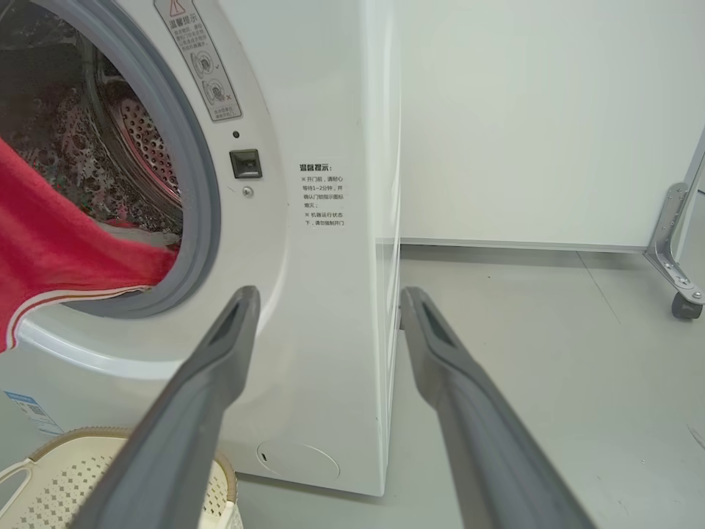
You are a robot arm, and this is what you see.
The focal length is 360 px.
Not the pixel distance, the real one: how far is the surface at [139, 65] from the grey gasket at [203, 220] in mm? A rough figure will do. Digits only.
Answer: 111
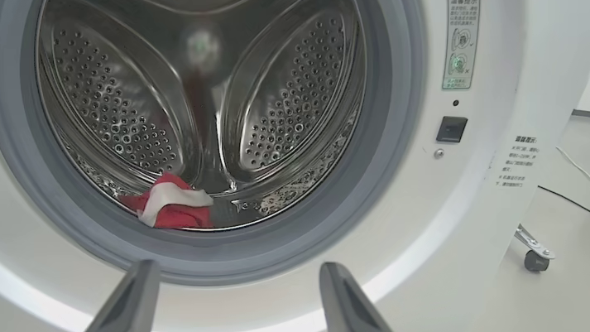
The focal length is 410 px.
Not the pixel distance, the real one: how far is the surface at [61, 176] from the clothes at [167, 202] in mm? A rough figure will do. Digits only.
Answer: 96
